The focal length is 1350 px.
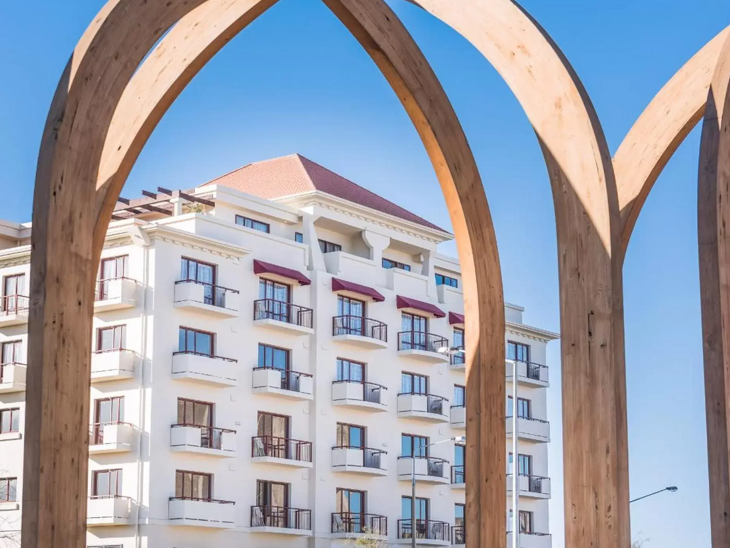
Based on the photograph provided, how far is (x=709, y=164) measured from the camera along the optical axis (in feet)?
25.5

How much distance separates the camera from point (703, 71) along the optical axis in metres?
8.99

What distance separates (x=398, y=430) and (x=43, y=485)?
4492 cm

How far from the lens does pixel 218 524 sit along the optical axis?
43.3 meters

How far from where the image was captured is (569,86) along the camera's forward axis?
7810mm

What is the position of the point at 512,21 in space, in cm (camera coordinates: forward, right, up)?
(805, 88, 151)

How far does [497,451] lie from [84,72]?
3.94m

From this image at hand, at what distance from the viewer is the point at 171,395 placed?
42.9 metres

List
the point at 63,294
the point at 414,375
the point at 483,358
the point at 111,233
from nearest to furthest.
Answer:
1. the point at 63,294
2. the point at 483,358
3. the point at 111,233
4. the point at 414,375

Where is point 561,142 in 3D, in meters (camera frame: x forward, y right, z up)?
(7.83, 1.13, 0.76)

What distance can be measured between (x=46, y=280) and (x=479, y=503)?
3577 mm

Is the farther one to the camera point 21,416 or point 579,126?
point 21,416

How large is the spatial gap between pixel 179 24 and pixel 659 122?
10.9 feet

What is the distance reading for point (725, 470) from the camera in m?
7.38

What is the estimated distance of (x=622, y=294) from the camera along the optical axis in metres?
7.56

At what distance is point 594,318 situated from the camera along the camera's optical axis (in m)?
7.41

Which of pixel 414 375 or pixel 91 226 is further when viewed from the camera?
pixel 414 375

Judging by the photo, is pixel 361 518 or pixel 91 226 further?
pixel 361 518

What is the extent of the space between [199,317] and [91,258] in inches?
1468

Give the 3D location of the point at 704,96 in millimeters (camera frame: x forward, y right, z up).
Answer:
(8909, 2227, 1167)

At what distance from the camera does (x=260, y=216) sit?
159 feet

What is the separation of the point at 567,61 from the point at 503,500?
3.07m

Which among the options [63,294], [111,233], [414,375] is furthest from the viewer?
[414,375]
